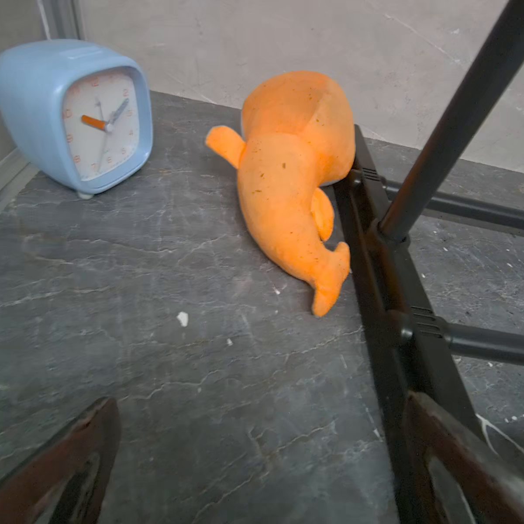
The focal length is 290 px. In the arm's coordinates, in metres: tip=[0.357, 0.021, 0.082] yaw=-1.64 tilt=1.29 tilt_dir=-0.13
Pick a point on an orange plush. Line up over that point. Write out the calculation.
Orange plush: pixel (295, 153)
Spot straight below the gripper: (235, 469)
Gap right in the image ≈ 0.028 m
Gap up in the image ≈ 0.179 m
Image right, in the arm's axes = (cos(yaw), sin(yaw)) = (cos(-1.64), sin(-1.64)) = (-0.069, -0.998)
Image up, in the arm's axes = (-sin(yaw), cos(yaw)) = (0.998, -0.069)
Move = gap right · image right + gap up · image up = 0.028 · (-0.069, -0.998) + 0.179 · (0.998, -0.069) = (0.177, -0.040) m
Goal = tip + move = (0.357, 0.021) + (0.177, -0.040) = (0.534, -0.019) m
Distance to move = √(0.177² + (-0.040)²) = 0.181 m
Lined up already (within 0.02 m)? 0.181 ≥ 0.02, so no
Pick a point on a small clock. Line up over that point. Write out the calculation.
Small clock: pixel (71, 91)
Spot straight below the gripper: (235, 469)
Gap right in the image ≈ -0.132 m
Gap up in the image ≈ 0.179 m
Image right, in the arm's axes = (cos(yaw), sin(yaw)) = (cos(-1.64), sin(-1.64)) = (-0.069, -0.998)
Image up, in the arm's axes = (-sin(yaw), cos(yaw)) = (0.998, -0.069)
Move = gap right · image right + gap up · image up = -0.132 · (-0.069, -0.998) + 0.179 · (0.998, -0.069) = (0.188, 0.119) m
Goal = tip + move = (0.357, 0.021) + (0.188, 0.119) = (0.545, 0.140) m
Distance to move = √(0.188² + 0.119²) = 0.222 m
Lined up already (within 0.02 m)? 0.222 ≥ 0.02, so no
